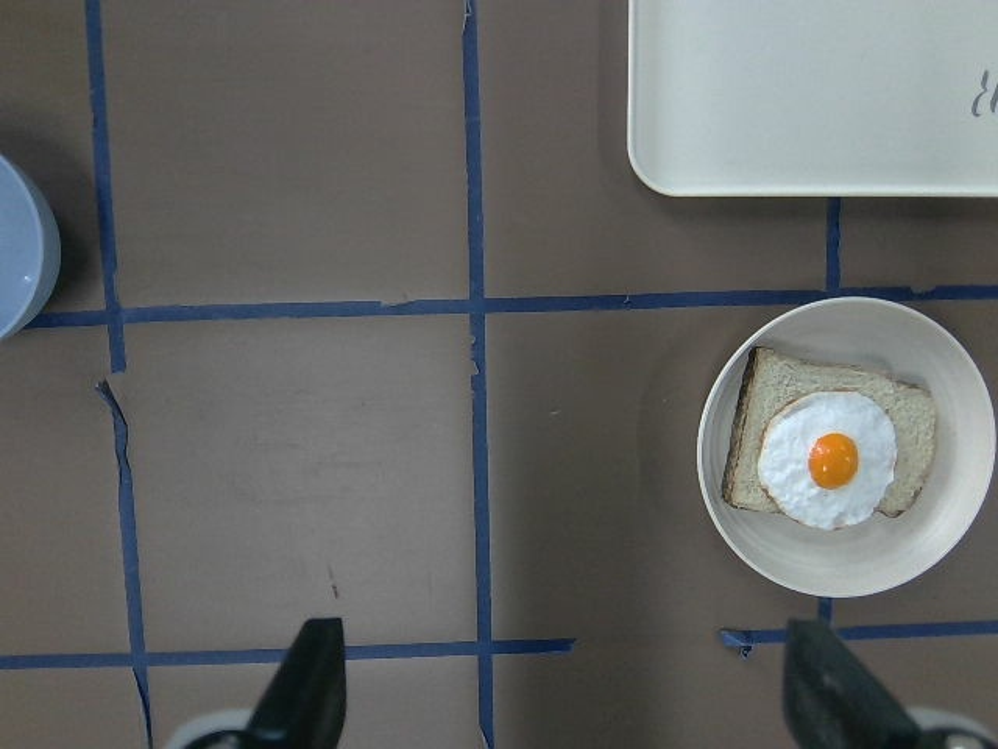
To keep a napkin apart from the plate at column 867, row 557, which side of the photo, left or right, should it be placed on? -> Left
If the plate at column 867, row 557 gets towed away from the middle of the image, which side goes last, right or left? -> Left
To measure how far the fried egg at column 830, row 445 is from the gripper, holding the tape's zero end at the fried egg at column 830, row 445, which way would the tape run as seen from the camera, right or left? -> Left
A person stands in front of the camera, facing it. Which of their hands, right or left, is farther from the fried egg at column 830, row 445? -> Right
